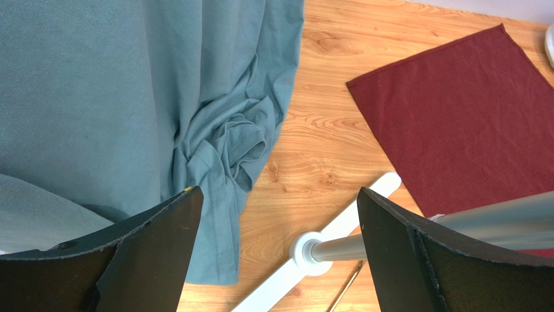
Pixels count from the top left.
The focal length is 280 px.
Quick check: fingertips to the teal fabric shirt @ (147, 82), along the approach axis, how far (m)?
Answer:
Around 0.085 m forward.
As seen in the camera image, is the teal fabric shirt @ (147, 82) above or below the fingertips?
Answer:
The teal fabric shirt @ (147, 82) appears above the fingertips in the camera image.
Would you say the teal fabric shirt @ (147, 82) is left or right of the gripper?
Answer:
Going by the photo, left.
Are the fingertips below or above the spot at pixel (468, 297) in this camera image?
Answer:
In the camera image, the fingertips are above the spot at pixel (468, 297).
